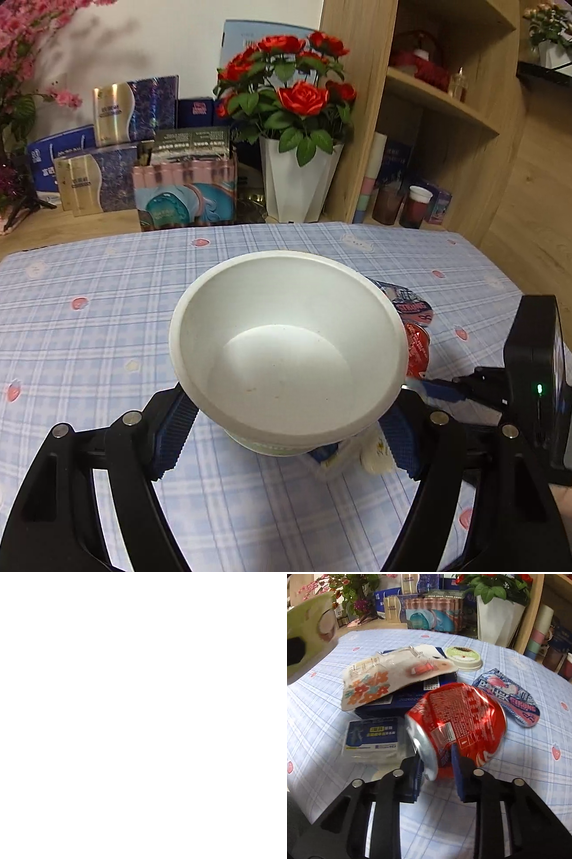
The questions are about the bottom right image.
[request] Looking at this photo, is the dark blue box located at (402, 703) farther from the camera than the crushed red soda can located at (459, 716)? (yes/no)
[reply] yes
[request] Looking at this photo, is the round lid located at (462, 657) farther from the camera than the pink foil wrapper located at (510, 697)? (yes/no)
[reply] yes
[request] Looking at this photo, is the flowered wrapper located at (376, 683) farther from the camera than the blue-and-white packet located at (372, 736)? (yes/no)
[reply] yes
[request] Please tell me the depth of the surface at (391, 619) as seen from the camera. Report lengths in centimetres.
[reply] It's 59.3 cm away.
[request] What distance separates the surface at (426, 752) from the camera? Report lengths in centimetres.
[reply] 10.6 cm from the camera.
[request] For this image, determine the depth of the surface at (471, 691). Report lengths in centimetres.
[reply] Depth: 13.2 cm.
